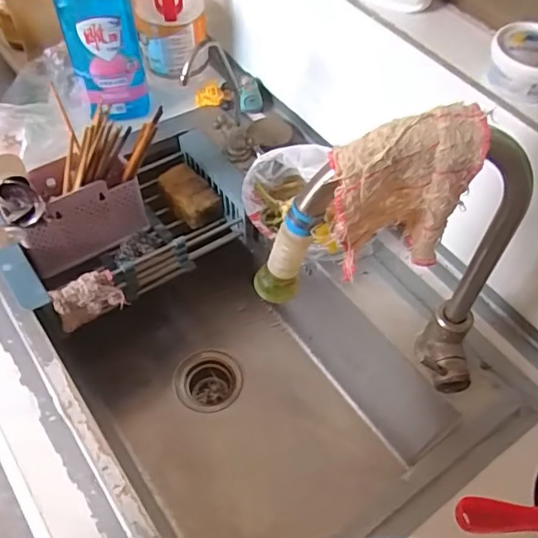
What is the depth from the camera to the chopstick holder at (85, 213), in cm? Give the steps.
Edge pixels: (22, 244), (139, 186)
Physical size across the line of sight: about 19.7 cm
Apparent size = sqrt((139 - 22)^2 + (244 - 186)^2) = 131 px
Focal length: about 540 px
Depth = focal length * physical size / apparent size = 540 * 19.7 / 131 = 81.2 cm
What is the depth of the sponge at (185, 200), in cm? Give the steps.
Edge pixels: (172, 167), (209, 223)
Physical size across the line of sight: about 11.2 cm
Apparent size = sqrt((209 - 172)^2 + (223 - 167)^2) = 67 px
Depth = focal length * physical size / apparent size = 540 * 11.2 / 67 = 90.3 cm
